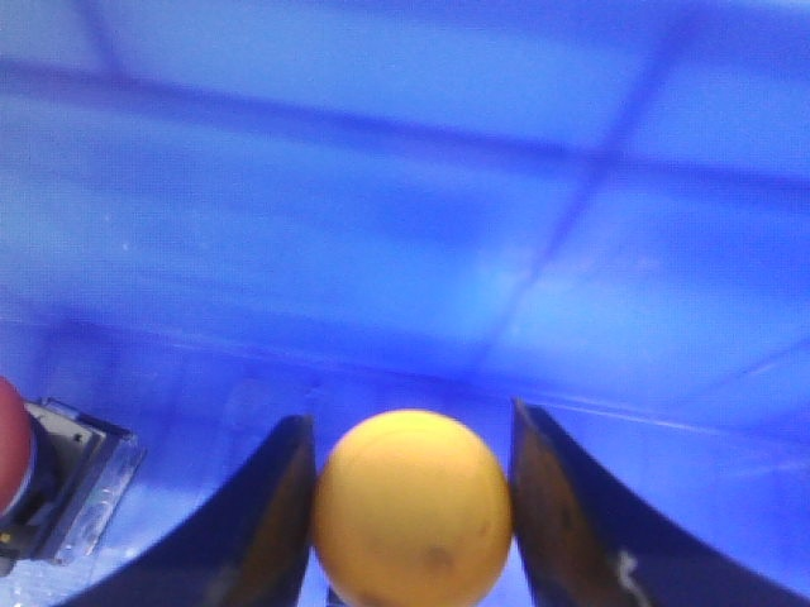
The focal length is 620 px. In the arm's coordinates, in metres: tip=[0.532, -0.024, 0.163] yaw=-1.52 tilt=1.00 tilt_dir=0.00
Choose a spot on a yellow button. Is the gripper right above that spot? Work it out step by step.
Yellow button: at (414, 507)
Where the gripper would land: (413, 458)
Error right in the picture ~ -0.001 m
Error up in the picture ~ -0.012 m
Picture right, in the arm's axes = (cos(yaw), sin(yaw)) = (cos(-1.52), sin(-1.52)) = (0.051, -0.999)
Picture up, in the arm's axes = (-sin(yaw), cos(yaw)) = (0.999, 0.051)
Move = error right * picture right + error up * picture up = -0.001 * (0.051, -0.999) + (-0.012) * (0.999, 0.051) = (-0.012, 0.000) m
Target = tip + move = (0.532, -0.024) + (-0.012, 0.000) = (0.520, -0.024) m
Length of the move = sqrt((-0.012)**2 + 0.000**2) = 0.012 m
Lined up (within 0.02 m)? 0.012 < 0.02, so yes
